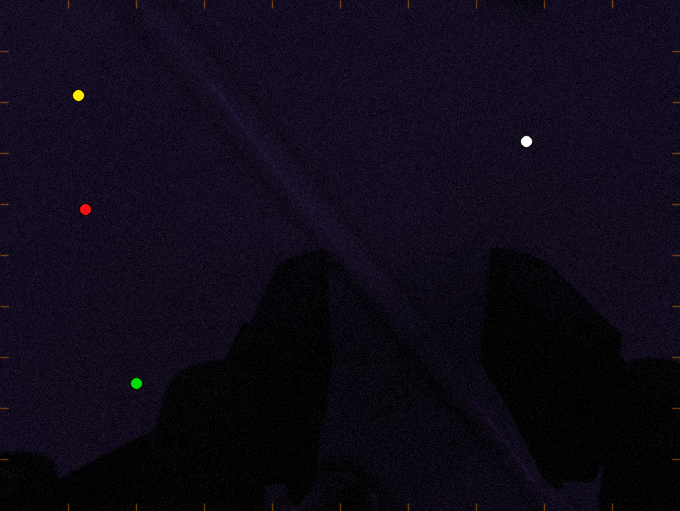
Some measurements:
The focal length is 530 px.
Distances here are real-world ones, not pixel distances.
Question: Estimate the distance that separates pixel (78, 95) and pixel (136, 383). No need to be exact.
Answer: roughly 60 mm

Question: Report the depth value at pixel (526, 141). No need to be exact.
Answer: roughly 108 mm

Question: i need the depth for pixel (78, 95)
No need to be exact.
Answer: roughly 110 mm

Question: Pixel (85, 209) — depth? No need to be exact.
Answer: roughly 110 mm

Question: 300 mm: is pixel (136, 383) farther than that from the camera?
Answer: nope

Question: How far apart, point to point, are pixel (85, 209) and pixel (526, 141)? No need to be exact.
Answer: roughly 92 mm

